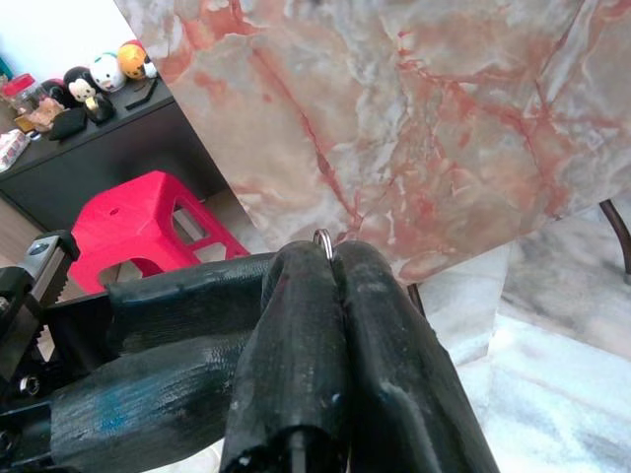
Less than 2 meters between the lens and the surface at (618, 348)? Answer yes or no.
yes
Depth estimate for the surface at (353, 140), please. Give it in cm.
58.3 centimeters from the camera.
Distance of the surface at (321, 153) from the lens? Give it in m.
About 0.586 meters.
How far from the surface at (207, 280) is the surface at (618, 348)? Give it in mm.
I'd say 923 millimeters.
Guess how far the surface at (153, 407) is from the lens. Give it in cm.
Somewhere near 9.0 centimeters.
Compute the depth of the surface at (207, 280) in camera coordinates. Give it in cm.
Looks like 12.4 centimeters.
